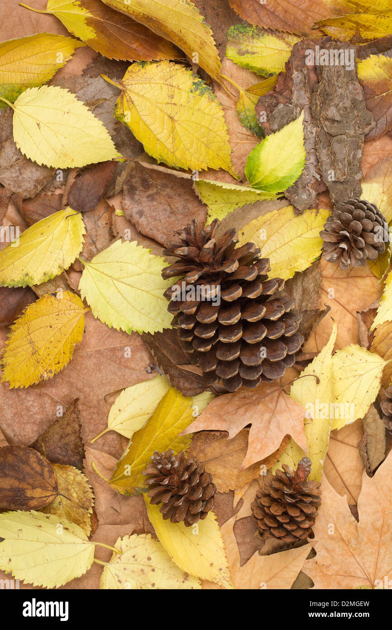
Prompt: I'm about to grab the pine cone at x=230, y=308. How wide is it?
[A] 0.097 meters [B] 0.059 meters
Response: [B] 0.059 meters

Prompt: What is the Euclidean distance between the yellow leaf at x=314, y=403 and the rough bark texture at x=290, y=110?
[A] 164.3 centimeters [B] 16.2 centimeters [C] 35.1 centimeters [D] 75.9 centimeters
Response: [B] 16.2 centimeters

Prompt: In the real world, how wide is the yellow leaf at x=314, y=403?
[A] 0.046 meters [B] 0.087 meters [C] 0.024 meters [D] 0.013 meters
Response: [C] 0.024 meters

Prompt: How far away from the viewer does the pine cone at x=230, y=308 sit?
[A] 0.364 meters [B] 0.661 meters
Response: [A] 0.364 meters

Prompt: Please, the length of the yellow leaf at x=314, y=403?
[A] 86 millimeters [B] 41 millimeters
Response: [A] 86 millimeters

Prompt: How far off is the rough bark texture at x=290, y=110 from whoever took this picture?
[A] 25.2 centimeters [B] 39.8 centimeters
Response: [B] 39.8 centimeters

